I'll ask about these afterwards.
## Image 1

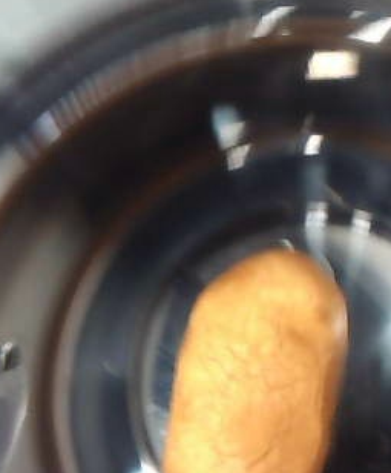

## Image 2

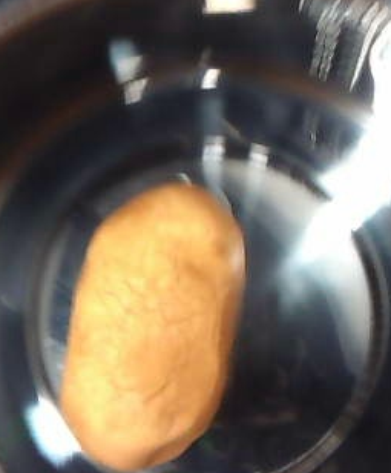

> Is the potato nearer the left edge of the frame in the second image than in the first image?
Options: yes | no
yes
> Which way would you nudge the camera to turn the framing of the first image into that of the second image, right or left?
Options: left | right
right
